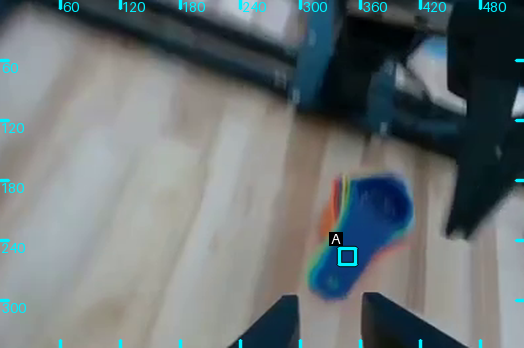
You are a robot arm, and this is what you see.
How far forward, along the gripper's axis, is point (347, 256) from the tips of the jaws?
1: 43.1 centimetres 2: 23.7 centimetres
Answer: 2
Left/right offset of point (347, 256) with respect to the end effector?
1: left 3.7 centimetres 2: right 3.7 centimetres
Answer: 2
